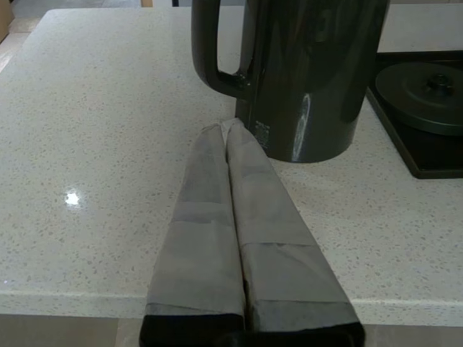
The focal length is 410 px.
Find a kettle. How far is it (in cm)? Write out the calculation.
Pixel: (317, 43)
Edges: (191, 47), (378, 47)
Size in the image = 378 - 191 = 187 px
Actual size: about 17.2 cm
Depth = focal length * actual size / size in the image = 410 * 17.2 / 187 = 37.7 cm
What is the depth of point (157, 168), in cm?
45.9
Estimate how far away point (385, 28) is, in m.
0.696
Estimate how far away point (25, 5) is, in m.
3.657
